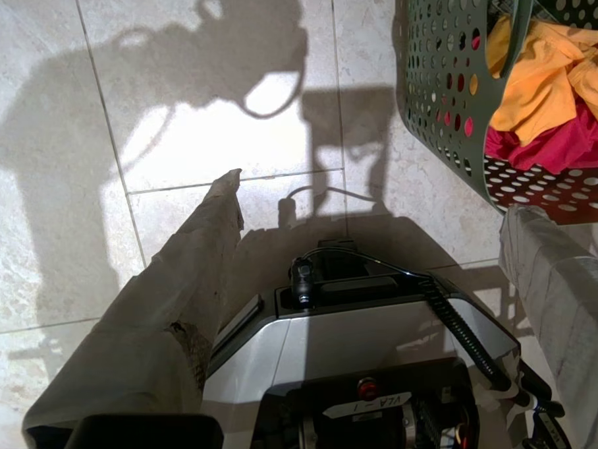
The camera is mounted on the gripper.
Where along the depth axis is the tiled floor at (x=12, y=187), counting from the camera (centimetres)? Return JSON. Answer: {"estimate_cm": 68}
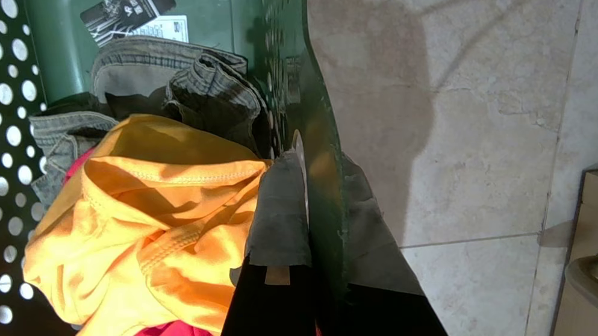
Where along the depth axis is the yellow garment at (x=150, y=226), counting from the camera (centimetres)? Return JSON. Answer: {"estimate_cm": 25}
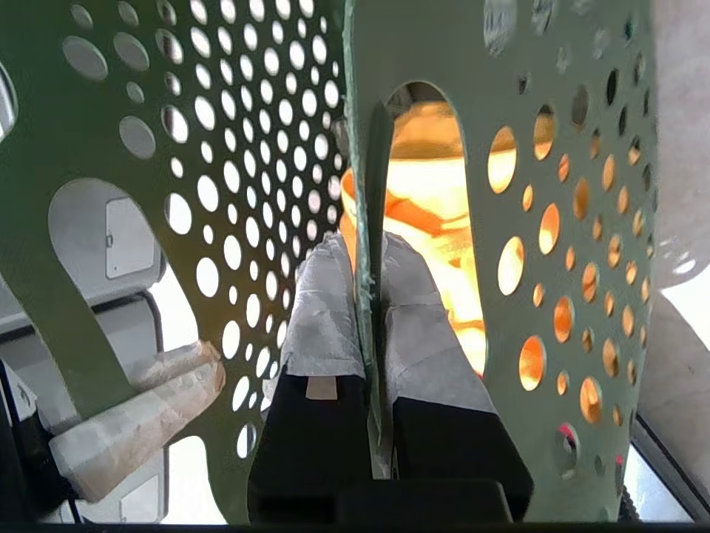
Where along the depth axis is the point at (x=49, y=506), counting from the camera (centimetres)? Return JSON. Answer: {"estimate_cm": 16}
